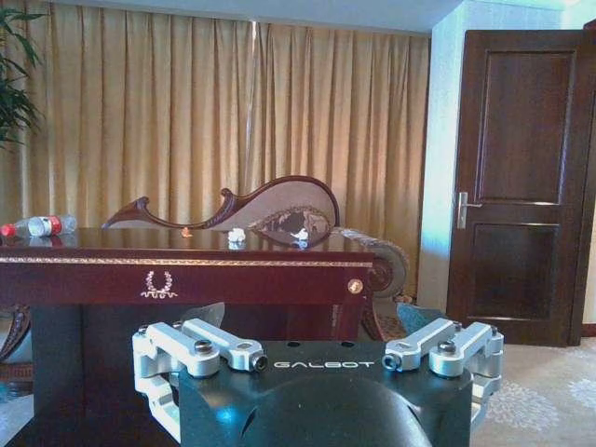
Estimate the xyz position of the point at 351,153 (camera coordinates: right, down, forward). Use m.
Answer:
(0.498, -0.631, 3.136)

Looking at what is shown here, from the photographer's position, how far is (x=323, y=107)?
10.078 feet

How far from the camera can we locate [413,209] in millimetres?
3240

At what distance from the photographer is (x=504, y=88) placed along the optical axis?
2239mm

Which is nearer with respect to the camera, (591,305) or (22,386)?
(22,386)

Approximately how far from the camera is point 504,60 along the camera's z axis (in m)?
2.228

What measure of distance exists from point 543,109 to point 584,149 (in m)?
0.340

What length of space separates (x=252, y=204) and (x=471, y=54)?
5.576 ft

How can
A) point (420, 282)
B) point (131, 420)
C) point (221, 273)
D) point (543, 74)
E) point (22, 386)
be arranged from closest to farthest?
point (221, 273), point (131, 420), point (22, 386), point (543, 74), point (420, 282)

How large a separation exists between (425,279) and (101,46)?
307.0 centimetres

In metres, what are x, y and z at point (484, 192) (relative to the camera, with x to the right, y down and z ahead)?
(1.209, -0.216, 2.291)

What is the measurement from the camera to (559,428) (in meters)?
1.521

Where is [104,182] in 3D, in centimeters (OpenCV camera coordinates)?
(-151.1, -35.5, 289.2)

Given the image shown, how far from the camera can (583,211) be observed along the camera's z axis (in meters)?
2.201

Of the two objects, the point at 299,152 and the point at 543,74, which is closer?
the point at 543,74

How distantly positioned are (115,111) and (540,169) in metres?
3.045

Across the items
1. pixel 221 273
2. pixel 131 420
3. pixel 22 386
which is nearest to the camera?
pixel 221 273

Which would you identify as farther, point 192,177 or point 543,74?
point 192,177

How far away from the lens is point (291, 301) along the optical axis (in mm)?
1004

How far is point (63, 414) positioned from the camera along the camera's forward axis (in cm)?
136.0

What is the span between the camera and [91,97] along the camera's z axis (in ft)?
9.235

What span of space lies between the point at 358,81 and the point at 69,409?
115.58 inches

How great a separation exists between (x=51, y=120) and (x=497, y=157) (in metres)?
3.224
